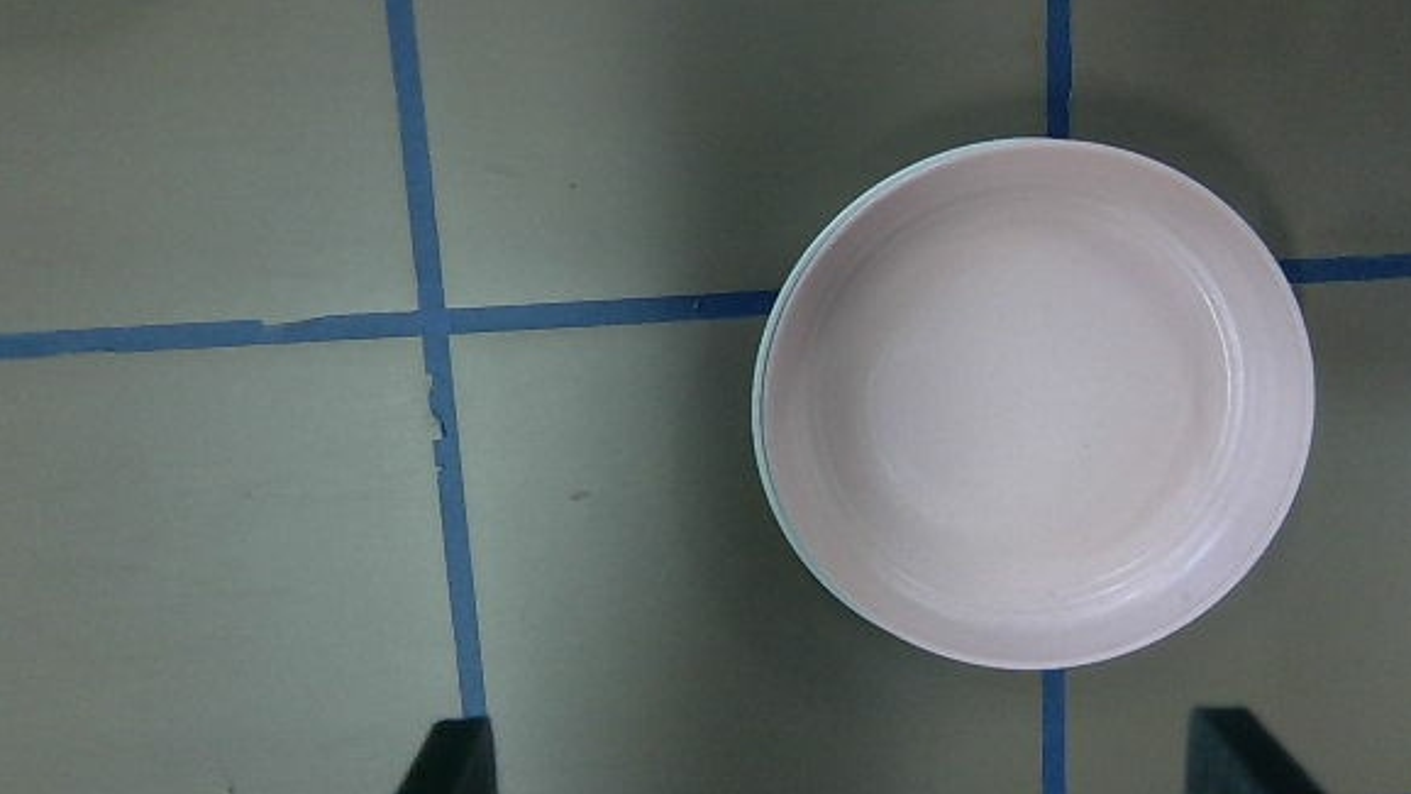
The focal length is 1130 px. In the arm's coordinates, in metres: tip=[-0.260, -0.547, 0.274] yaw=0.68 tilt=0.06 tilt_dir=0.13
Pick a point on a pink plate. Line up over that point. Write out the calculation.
Pink plate: pixel (1036, 406)
Going straight down, the gripper lands at: (747, 373)
Error right in the picture ≈ 0.113 m
Error up in the picture ≈ -0.016 m
Picture right, in the arm's axes = (cos(yaw), sin(yaw)) = (cos(0.68), sin(0.68)) = (0.778, 0.629)
Picture up, in the arm's axes = (-sin(yaw), cos(yaw)) = (-0.629, 0.778)
Move = error right × picture right + error up × picture up = 0.113 × (0.778, 0.629) + (-0.016) × (-0.629, 0.778) = (0.098, 0.059) m
New position = tip + move = (-0.260, -0.547) + (0.098, 0.059) = (-0.162, -0.488) m
Distance to move = √(0.098² + 0.059²) = 0.114 m
Lined up before moving (within 0.02 m)? 0.114 ≥ 0.02, so no
